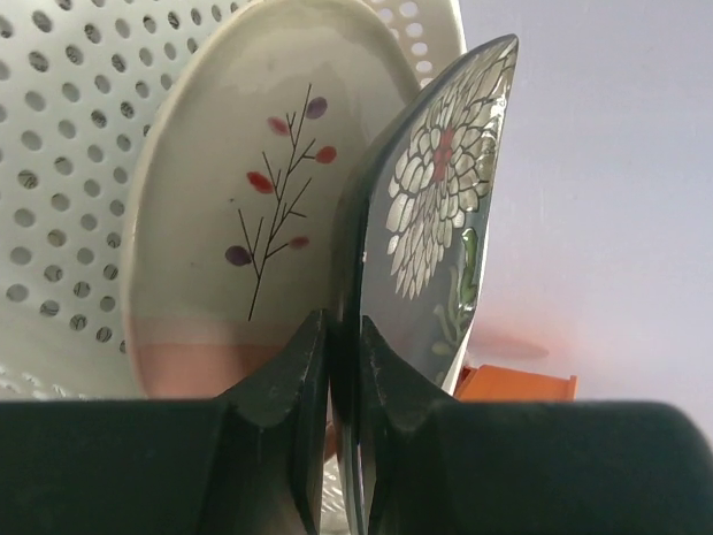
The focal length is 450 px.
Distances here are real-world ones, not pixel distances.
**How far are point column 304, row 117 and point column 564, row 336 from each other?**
Around 558 mm.

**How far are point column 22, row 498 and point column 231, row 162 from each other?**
Around 130 mm.

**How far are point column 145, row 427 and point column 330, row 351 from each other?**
Around 99 mm.

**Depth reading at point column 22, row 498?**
Around 29 mm.

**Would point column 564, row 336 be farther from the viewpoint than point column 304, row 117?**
Yes.

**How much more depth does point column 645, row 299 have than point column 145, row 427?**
Around 430 mm.

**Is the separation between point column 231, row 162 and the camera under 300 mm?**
Yes.

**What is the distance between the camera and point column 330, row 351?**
Around 130 mm.

